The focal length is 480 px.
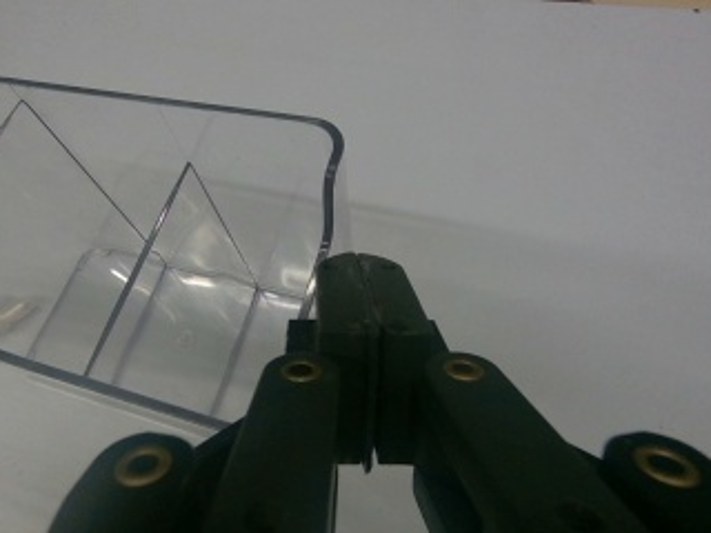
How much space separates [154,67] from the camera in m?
0.260

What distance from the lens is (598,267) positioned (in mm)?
193

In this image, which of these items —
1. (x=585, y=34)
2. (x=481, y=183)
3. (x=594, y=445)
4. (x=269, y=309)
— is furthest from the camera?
(x=585, y=34)

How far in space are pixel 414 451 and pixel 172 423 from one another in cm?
12.4

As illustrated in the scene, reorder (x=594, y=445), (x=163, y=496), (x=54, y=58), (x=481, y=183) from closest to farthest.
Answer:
1. (x=163, y=496)
2. (x=594, y=445)
3. (x=481, y=183)
4. (x=54, y=58)

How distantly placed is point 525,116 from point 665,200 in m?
0.067

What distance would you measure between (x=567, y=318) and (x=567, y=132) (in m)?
0.089

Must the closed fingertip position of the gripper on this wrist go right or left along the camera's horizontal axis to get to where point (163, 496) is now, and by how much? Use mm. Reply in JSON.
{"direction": "left", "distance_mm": 20}

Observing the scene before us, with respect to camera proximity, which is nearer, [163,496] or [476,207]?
[163,496]

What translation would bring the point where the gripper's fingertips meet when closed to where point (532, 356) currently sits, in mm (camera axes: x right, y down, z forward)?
(64, 26, 66)

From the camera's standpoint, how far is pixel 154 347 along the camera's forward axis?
18.5cm

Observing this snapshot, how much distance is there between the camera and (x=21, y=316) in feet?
0.638

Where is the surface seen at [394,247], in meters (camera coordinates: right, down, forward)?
(0.015, -0.008, 0.201)

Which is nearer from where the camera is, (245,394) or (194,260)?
(245,394)

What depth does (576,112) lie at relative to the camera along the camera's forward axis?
0.746 ft

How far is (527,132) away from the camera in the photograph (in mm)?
224

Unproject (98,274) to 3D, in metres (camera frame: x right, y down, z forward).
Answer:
(-0.112, 0.003, 0.202)

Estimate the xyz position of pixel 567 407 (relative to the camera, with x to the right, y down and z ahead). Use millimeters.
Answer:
(71, 48, 170)

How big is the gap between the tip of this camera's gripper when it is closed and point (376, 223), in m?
0.098

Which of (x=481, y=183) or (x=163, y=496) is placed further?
(x=481, y=183)

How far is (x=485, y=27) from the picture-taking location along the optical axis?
25.7 cm

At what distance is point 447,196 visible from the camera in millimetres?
211

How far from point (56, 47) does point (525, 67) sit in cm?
26.8

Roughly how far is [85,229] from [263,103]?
10.6 centimetres

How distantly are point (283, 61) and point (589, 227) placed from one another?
0.171 meters

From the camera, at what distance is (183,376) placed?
0.180m

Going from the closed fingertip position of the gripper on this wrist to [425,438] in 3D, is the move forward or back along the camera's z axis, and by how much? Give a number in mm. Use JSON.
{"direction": "back", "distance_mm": 39}
